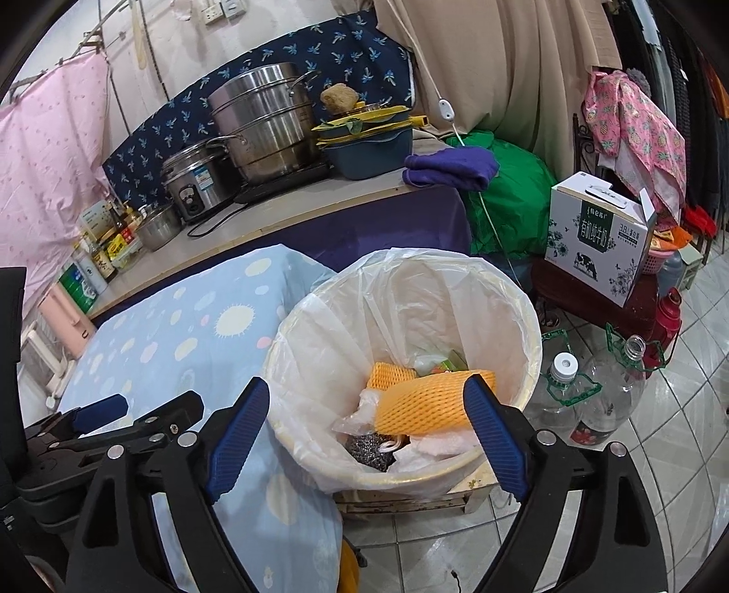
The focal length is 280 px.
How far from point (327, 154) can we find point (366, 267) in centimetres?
41.6

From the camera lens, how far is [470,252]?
0.704m

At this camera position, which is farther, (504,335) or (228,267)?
(228,267)

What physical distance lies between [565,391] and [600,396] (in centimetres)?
34.4

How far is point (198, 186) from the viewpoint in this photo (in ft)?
2.373

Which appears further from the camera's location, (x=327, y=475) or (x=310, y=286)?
(x=310, y=286)

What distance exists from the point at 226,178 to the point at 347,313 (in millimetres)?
781

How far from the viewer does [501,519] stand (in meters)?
0.591

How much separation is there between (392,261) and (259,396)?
24.1 centimetres

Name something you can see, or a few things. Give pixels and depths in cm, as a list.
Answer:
- steel scrubber (369, 448): 29.2 cm
- lined trash bin (530, 329): 20.4 cm

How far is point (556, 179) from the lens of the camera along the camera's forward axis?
78.3 cm

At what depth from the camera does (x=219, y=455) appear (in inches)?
2.59

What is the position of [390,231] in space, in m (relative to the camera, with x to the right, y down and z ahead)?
(0.057, -0.180, 0.664)

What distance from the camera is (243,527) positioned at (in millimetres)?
165

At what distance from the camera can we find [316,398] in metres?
0.302

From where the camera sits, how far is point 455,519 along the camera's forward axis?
2.095 feet

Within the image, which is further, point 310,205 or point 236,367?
point 310,205

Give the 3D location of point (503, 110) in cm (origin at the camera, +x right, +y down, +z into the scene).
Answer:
(47.2, -67.9, 71.5)
